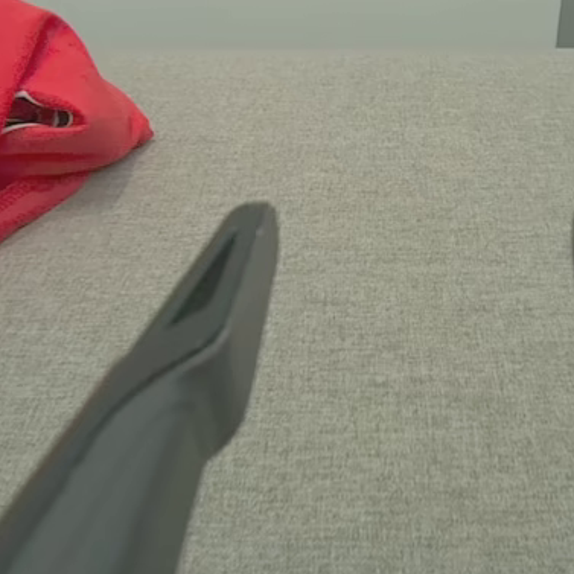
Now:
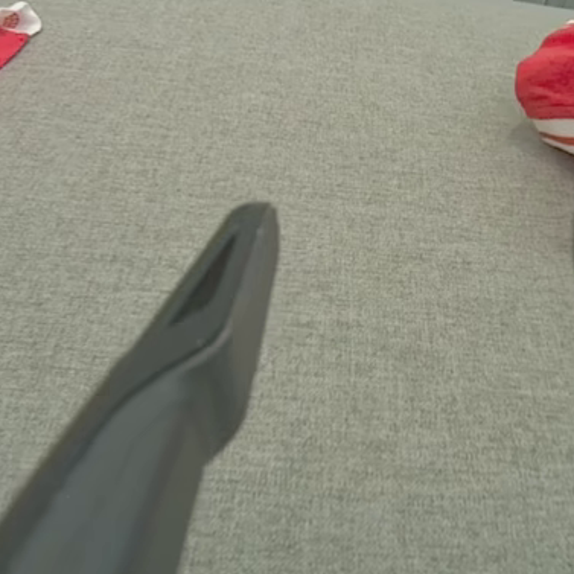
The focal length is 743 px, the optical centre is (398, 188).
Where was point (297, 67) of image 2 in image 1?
[350, 142]
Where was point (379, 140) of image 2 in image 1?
[434, 201]
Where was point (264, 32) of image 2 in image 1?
[317, 113]
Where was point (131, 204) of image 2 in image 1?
hidden
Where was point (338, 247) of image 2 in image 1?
[405, 307]
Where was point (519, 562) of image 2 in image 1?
out of view
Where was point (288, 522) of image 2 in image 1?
[382, 573]
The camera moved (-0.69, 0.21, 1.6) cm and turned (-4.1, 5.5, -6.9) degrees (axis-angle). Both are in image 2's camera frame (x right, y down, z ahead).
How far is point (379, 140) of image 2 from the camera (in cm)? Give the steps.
Match in image 1: (434, 201)
Lens distortion: small
Corrected for the turn = (434, 201) rotated by (4.1, -5.5, 6.9) degrees = (364, 148)
Disparity in x = 364 - 379 = -15 px
Pixels from centre = 364 - 398 = -34 px
Depth = (focal length × move right - pixels from centre × move ahead) / disparity = (743 × (-0.69) - (-34) × 1.6) / (-15) = (-512.67 - (-54.4)) / (-15) = -458.27 / (-15) = 30.6 cm
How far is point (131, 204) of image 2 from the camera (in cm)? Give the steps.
Match in image 1: hidden, so can't triangulate
Depth ≈ 25.1 cm
